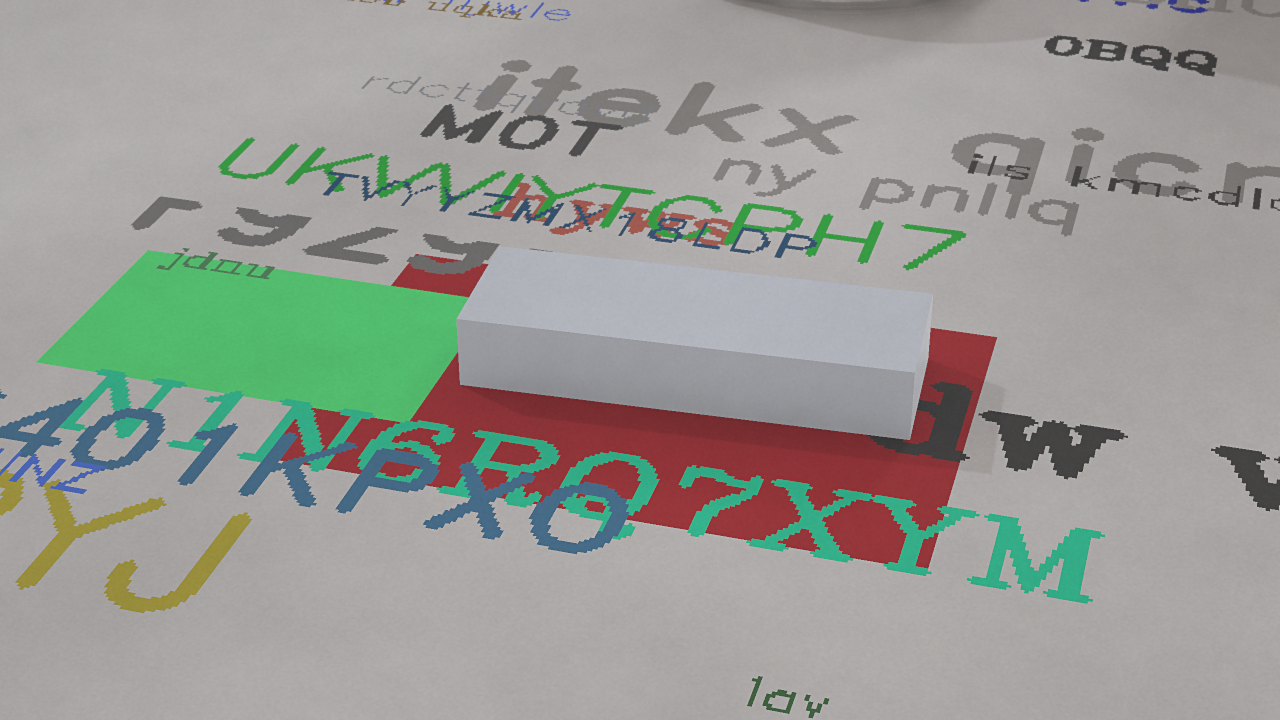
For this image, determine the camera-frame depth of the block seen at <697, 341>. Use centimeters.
40.7 cm.

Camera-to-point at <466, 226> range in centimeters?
47.7 cm.

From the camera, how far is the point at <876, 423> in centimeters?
40.5 cm.

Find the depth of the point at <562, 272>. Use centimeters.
42.9 cm.

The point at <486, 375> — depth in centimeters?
42.0 cm.

